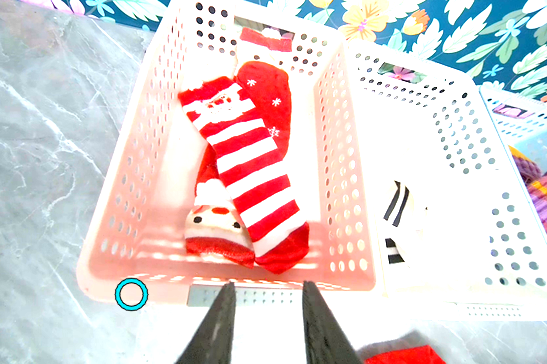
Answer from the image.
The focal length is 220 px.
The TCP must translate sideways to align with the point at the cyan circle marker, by 0.084 metres left.
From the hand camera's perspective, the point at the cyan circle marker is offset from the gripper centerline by 0.034 metres down.
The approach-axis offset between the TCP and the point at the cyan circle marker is 0.023 metres.
